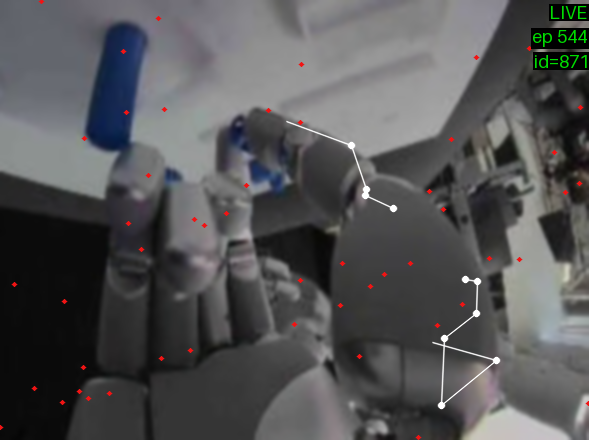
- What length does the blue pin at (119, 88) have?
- 4.0 cm end to end.
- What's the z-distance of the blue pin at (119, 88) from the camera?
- Estimated at 6.9 cm.
